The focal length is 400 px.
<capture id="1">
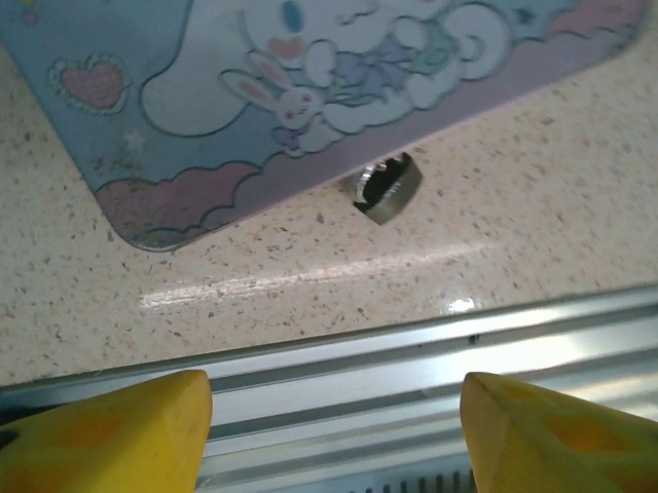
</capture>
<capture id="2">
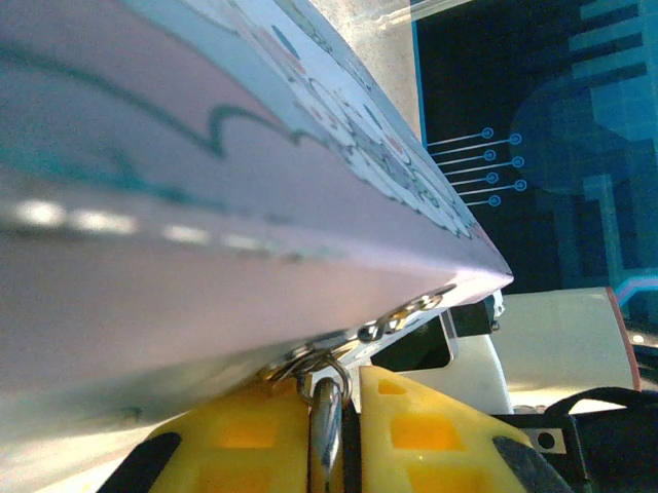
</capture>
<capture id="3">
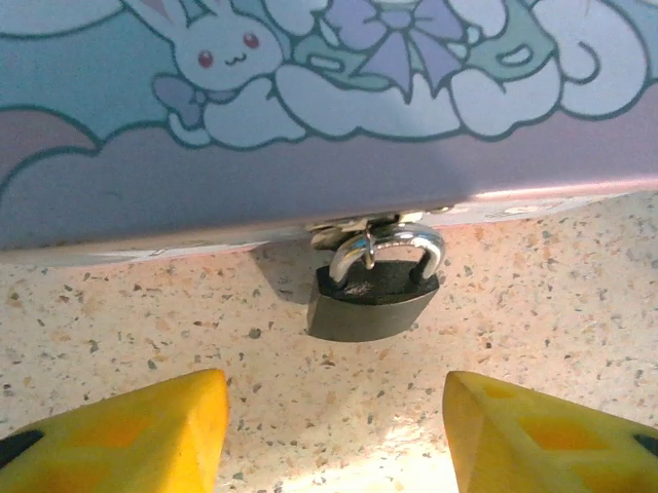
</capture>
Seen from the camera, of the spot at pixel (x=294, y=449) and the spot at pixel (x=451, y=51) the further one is the spot at pixel (x=294, y=449).
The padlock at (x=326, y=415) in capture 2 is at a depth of 63 mm.
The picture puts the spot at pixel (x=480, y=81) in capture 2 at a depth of 654 mm.
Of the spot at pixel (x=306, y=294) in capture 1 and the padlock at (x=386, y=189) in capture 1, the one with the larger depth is the spot at pixel (x=306, y=294) in capture 1.
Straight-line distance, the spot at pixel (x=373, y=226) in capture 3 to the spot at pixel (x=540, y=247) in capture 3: 88 mm.
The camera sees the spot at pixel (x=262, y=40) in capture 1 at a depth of 108 mm.
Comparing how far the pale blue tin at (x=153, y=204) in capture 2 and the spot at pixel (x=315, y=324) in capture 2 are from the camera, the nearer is the pale blue tin at (x=153, y=204) in capture 2.
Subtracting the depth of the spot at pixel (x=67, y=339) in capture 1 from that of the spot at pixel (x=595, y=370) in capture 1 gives 43 mm.
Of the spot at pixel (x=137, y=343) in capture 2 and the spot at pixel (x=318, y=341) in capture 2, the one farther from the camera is the spot at pixel (x=318, y=341) in capture 2.
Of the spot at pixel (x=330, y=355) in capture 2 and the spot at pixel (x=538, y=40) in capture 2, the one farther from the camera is the spot at pixel (x=538, y=40) in capture 2.
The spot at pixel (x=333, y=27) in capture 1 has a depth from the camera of 110 mm.
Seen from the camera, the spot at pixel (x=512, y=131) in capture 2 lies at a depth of 623 mm.
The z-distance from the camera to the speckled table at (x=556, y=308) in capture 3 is 138 mm.
